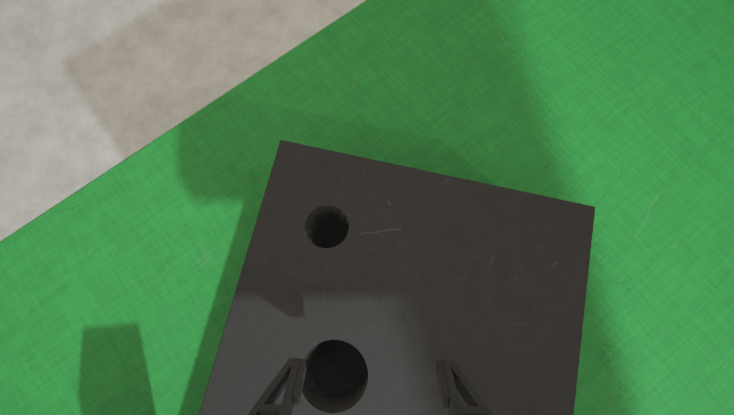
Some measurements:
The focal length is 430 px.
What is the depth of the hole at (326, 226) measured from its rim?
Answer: About 3.3 centimetres
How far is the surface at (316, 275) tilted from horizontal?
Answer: About 0°
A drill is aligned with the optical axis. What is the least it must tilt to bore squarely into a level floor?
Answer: About 14°
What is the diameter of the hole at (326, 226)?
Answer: About 2.0 centimetres
